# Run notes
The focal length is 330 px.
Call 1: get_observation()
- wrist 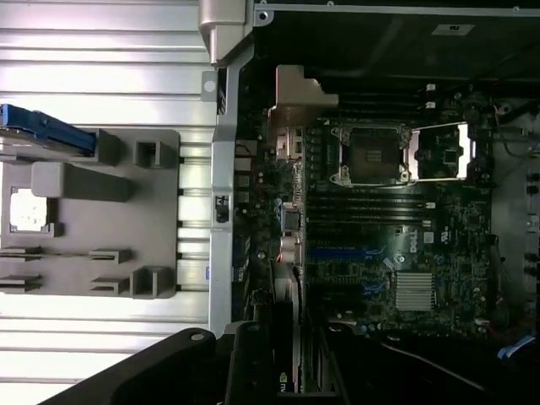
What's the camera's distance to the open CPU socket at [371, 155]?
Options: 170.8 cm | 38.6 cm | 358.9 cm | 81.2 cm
38.6 cm
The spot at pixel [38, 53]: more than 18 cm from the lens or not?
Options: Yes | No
Yes
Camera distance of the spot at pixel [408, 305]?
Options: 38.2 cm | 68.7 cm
38.2 cm
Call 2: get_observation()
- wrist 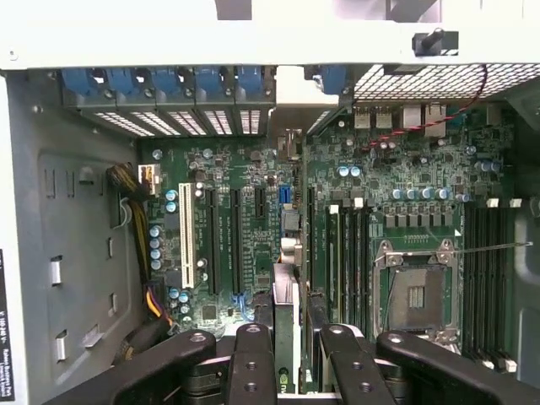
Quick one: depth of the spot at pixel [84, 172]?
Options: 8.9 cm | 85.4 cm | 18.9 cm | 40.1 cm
18.9 cm
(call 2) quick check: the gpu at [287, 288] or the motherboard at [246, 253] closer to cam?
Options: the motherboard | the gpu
the gpu
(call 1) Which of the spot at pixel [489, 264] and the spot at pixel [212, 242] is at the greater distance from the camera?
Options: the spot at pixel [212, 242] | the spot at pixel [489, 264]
the spot at pixel [489, 264]
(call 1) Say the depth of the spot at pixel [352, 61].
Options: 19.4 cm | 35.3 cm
35.3 cm
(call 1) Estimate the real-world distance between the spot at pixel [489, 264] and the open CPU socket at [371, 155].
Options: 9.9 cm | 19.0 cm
19.0 cm
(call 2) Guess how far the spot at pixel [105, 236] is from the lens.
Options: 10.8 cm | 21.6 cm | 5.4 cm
21.6 cm
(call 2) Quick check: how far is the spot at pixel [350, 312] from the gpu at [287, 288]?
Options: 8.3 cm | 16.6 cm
16.6 cm
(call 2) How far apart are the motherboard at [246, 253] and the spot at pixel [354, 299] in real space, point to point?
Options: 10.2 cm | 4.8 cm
10.2 cm
